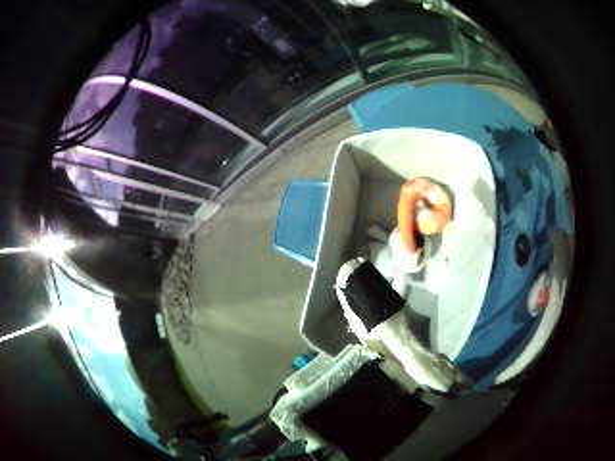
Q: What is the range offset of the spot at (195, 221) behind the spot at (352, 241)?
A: I'd say 2.5 m.
